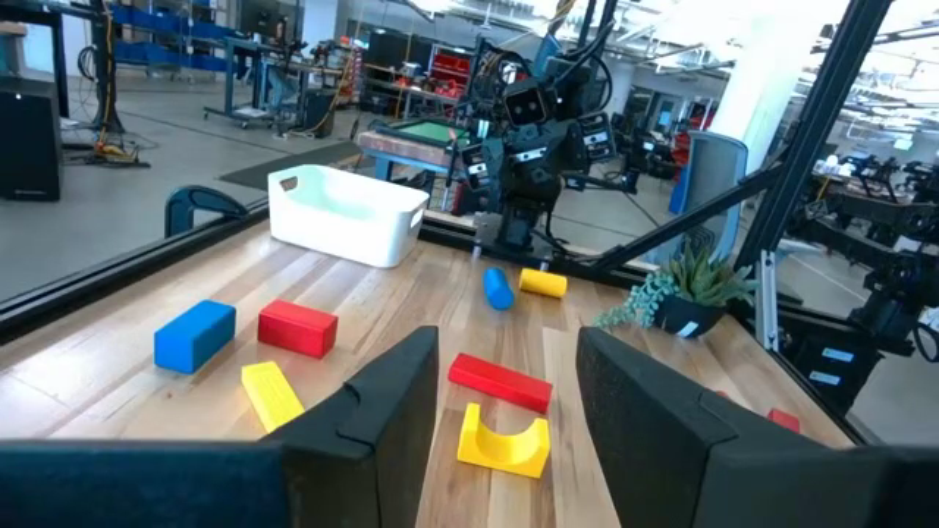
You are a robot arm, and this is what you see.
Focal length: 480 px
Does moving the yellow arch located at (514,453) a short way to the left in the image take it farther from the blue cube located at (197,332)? No.
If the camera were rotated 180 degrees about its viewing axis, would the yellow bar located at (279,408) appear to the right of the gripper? Yes.
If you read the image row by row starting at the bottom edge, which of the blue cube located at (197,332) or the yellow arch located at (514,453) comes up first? The yellow arch.
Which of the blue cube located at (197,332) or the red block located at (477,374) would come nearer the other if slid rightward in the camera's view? The blue cube.
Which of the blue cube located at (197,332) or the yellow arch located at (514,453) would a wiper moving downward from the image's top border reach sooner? The blue cube.
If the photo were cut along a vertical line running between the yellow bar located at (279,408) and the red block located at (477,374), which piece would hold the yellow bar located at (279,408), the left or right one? Left.
